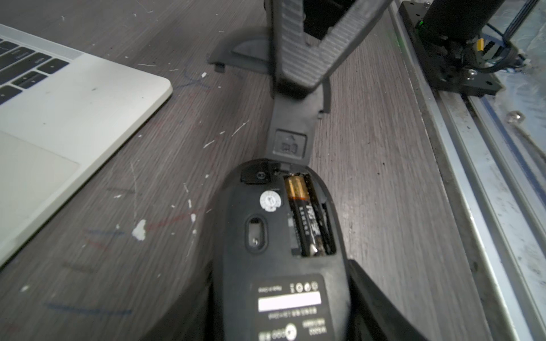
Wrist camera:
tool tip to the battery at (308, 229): 1.2 in.
